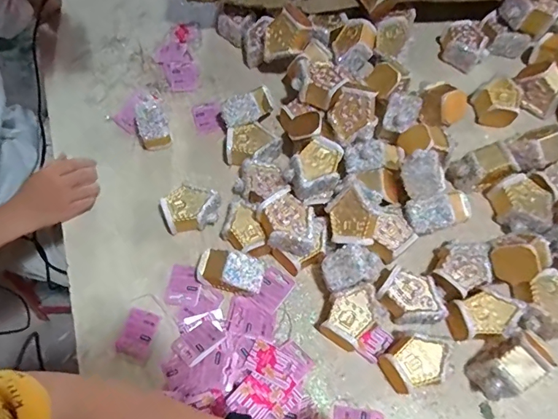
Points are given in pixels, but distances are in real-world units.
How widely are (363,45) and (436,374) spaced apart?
517mm

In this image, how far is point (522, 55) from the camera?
2.640 feet

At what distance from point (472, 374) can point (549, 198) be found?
27.5cm

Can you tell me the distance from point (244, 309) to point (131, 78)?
464mm

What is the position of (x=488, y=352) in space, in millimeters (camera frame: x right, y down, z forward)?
(266, 183, 583)

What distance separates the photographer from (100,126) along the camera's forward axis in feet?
2.333

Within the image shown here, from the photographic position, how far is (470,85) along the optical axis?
83.2 centimetres

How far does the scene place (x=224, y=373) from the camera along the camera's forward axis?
1.719ft

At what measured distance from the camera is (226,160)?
681mm

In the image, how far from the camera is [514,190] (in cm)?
65.3

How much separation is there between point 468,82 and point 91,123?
68.3 cm

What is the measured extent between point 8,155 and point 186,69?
1.191 feet

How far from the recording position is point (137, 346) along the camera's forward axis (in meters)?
0.554

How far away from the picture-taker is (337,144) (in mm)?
627

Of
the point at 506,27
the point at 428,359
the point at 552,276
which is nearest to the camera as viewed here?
the point at 428,359

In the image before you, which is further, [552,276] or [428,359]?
[552,276]

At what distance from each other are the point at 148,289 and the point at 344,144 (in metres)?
0.350

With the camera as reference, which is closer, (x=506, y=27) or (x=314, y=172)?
(x=314, y=172)

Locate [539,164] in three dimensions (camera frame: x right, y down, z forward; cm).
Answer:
(37.9, -6.6, 67.2)

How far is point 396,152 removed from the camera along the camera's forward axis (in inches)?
26.09

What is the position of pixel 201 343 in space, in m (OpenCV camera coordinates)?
(-0.098, 0.169, 0.537)

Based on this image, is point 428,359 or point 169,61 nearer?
point 428,359

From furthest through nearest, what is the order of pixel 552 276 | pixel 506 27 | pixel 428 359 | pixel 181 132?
1. pixel 506 27
2. pixel 181 132
3. pixel 552 276
4. pixel 428 359
